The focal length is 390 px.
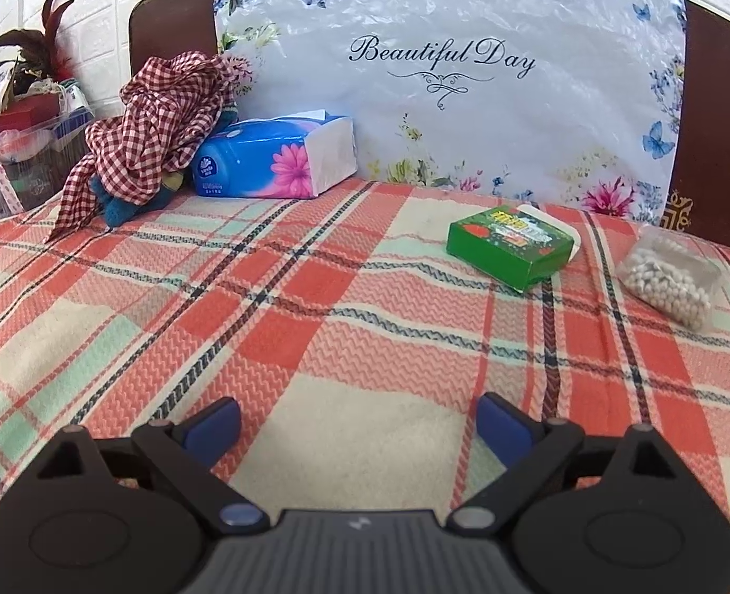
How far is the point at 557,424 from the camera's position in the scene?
9.0cm

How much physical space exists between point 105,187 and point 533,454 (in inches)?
13.47

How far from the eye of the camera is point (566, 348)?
0.571 ft

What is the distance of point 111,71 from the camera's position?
420 millimetres

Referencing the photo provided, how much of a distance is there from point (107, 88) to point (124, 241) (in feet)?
1.216

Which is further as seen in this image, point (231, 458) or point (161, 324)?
point (161, 324)

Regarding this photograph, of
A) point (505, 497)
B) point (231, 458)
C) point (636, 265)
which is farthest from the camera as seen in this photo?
point (636, 265)

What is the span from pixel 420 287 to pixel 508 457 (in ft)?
0.401

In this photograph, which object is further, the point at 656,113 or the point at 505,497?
the point at 656,113

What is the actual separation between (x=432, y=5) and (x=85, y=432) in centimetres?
38.2

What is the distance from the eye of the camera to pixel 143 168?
0.275 m

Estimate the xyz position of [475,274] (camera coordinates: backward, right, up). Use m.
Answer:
(-0.225, 0.064, 0.013)

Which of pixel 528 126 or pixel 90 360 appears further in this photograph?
pixel 528 126

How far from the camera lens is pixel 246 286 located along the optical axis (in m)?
0.216

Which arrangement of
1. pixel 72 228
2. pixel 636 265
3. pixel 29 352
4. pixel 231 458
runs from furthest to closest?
pixel 72 228 → pixel 636 265 → pixel 29 352 → pixel 231 458

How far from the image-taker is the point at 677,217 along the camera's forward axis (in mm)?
301

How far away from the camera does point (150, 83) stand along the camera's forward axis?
0.266 metres

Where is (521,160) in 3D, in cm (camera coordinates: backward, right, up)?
(-33.5, 14.7, 12.8)

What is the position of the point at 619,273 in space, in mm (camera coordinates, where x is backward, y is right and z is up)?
(-218, 165, 16)

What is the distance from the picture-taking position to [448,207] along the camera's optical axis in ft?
0.995

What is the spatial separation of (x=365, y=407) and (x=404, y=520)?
0.090 metres

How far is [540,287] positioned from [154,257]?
25.5 centimetres

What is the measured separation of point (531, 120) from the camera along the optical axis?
0.312 metres
